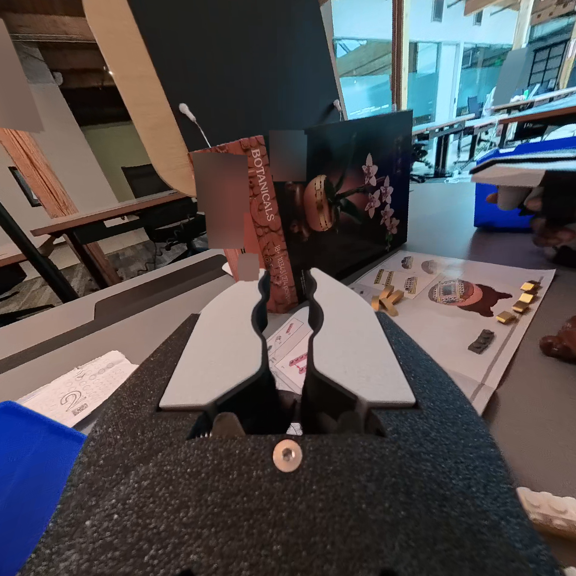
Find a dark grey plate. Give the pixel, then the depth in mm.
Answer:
[481,341], 198 mm

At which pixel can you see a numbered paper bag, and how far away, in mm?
(78, 396), 236 mm

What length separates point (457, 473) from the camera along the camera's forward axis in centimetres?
5.0

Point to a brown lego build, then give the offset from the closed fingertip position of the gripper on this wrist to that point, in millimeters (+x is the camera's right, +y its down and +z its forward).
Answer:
(558,346), offset (194, 51, 30)

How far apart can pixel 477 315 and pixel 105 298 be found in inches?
22.96

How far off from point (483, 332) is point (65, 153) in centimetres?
616.0

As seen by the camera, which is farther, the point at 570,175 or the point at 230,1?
the point at 230,1

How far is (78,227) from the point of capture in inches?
52.11

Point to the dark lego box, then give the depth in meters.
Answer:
(343, 193), 0.295 meters

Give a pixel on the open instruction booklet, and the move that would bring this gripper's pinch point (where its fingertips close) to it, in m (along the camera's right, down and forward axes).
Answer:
[452,314], offset (0.163, 0.036, 0.096)

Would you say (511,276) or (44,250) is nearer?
(511,276)

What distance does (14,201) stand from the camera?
153.11 inches

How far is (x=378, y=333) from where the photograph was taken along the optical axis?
8.4 cm

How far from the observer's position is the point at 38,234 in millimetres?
1192

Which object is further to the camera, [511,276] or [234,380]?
[511,276]

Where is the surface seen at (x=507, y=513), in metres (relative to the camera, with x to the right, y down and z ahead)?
(0.041, 0.042, 0.045)

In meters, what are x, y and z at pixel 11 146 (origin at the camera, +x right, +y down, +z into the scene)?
(-1.968, -1.009, 1.720)

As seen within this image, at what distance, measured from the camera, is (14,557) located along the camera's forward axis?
0.277 ft

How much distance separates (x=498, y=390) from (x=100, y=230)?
1819mm

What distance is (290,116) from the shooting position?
14.49 inches

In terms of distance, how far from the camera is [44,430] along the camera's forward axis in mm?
107

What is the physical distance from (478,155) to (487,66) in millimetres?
2445
